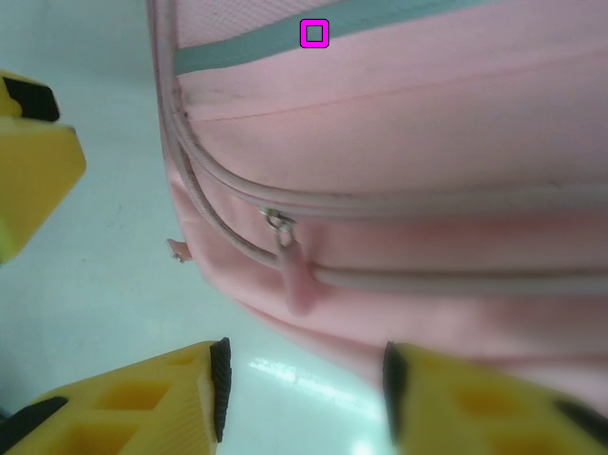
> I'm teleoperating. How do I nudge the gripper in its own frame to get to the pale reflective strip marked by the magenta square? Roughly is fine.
0 centimetres right, 7 centimetres up, 6 centimetres forward
